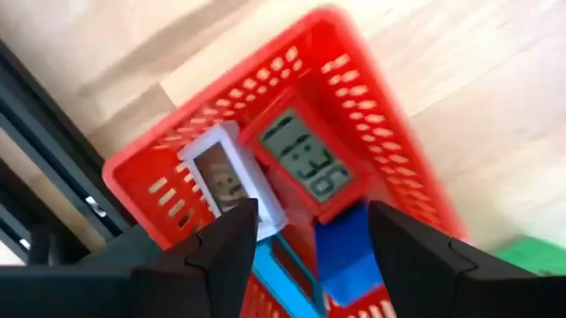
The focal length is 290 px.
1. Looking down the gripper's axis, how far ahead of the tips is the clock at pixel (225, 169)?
about 0.040 m
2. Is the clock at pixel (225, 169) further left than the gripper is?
yes
